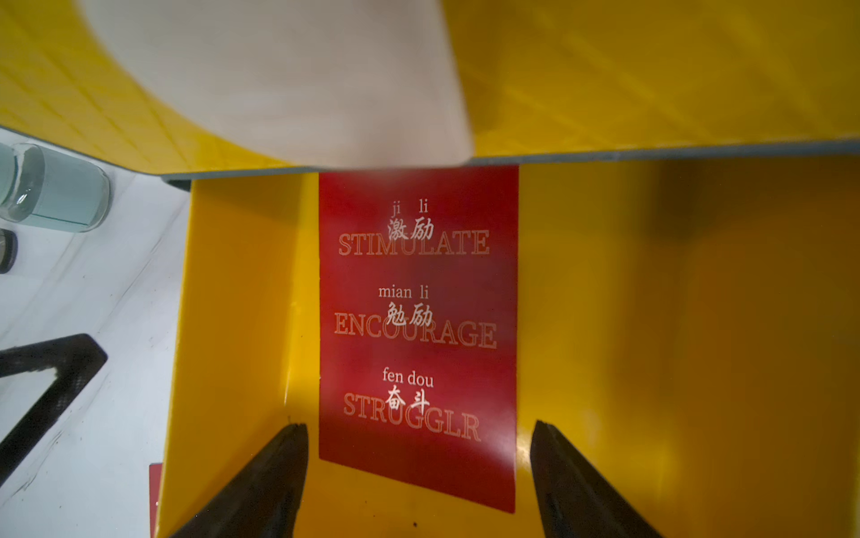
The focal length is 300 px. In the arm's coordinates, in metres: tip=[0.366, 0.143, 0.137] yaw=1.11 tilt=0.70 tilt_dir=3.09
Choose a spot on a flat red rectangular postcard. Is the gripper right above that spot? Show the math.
Flat red rectangular postcard: at (419, 326)
Spot straight below the gripper: (450, 407)
Offset right in the image ≈ -0.013 m
Offset up in the image ≈ 0.033 m
Image right, in the arm's axes = (cos(yaw), sin(yaw)) = (cos(1.11), sin(1.11)) = (0.445, 0.896)
Image up, in the arm's axes = (-sin(yaw), cos(yaw)) = (-0.896, 0.445)
Move = offset right × image right + offset up × image up = -0.013 × (0.445, 0.896) + 0.033 × (-0.896, 0.445) = (-0.035, 0.003) m
Goal = tip + move = (0.366, 0.143) + (-0.035, 0.003) = (0.331, 0.146) m
Distance to move = √((-0.035)² + 0.003²) = 0.035 m
Lined up (within 0.02 m)? 0.035 ≥ 0.02, so no
